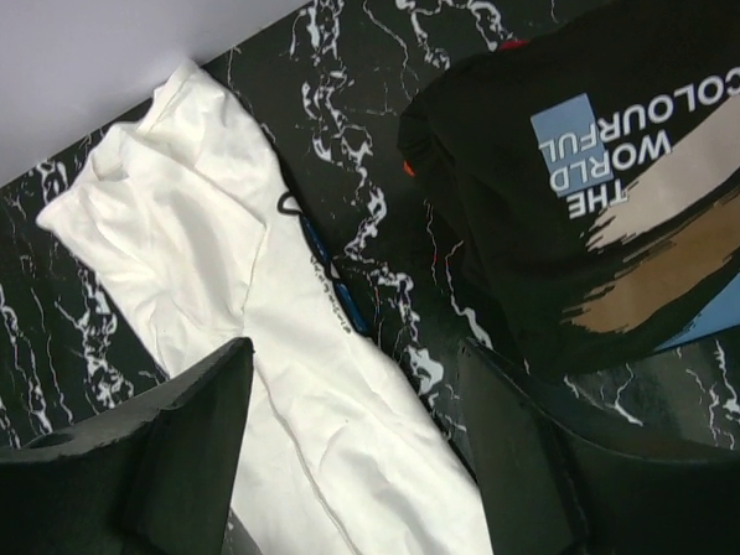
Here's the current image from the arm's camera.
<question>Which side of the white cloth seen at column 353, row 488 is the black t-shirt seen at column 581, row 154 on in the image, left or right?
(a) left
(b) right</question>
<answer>(b)</answer>
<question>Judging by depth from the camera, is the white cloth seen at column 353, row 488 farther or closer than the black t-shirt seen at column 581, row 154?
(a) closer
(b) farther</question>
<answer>(b)</answer>
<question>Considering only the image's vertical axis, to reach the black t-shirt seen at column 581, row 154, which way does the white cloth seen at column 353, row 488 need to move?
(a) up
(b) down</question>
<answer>(a)</answer>
